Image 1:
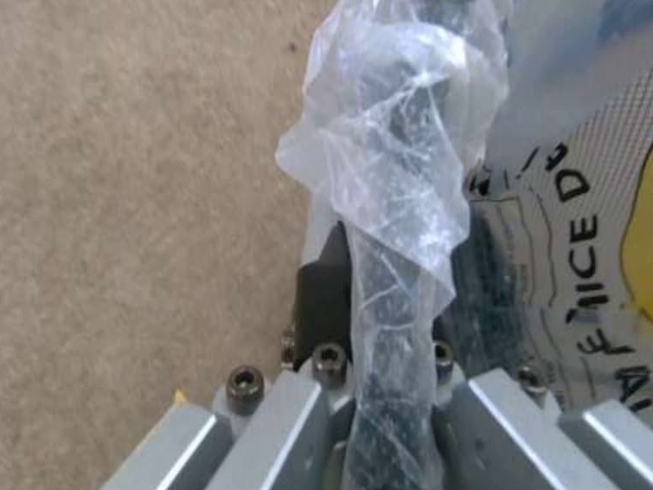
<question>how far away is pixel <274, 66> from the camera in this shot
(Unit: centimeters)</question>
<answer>38.9</answer>
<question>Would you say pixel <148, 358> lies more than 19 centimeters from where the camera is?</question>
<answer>yes</answer>
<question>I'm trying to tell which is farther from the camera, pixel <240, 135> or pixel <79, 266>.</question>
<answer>pixel <240, 135></answer>
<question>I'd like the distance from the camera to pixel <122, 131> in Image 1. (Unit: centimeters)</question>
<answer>34.8</answer>
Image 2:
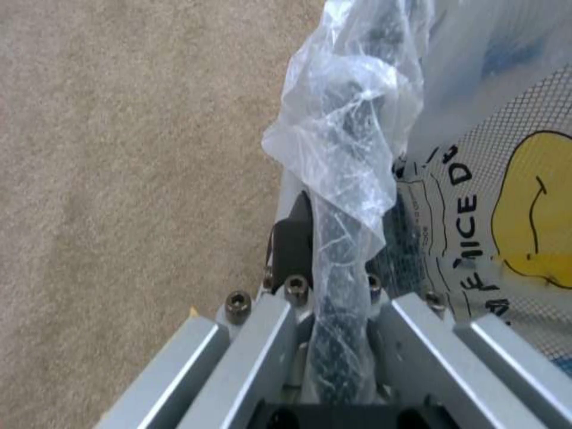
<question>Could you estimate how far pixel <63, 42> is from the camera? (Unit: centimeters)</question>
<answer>40.3</answer>
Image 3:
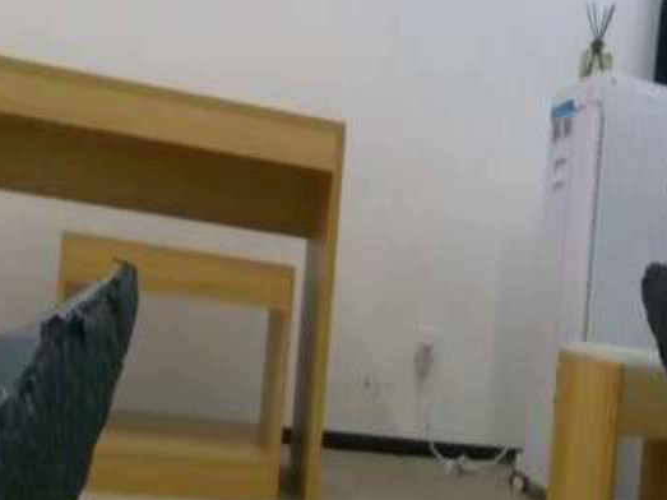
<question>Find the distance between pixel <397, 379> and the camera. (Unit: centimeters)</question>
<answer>238.8</answer>
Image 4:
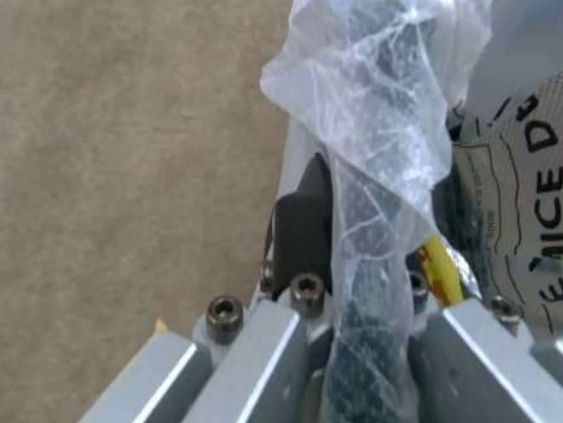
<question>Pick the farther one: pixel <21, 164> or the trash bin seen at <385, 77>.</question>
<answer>pixel <21, 164></answer>
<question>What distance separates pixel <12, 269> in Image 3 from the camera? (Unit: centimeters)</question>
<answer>213.6</answer>
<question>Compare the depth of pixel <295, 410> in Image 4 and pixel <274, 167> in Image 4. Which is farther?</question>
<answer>pixel <274, 167> in Image 4</answer>
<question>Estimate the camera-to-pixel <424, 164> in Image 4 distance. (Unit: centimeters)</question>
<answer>9.9</answer>
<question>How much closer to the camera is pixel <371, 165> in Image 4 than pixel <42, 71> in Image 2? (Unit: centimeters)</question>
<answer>29.3</answer>
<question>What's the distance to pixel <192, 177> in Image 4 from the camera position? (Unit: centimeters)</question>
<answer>42.2</answer>
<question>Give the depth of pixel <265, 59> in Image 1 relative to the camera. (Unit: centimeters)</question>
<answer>38.8</answer>
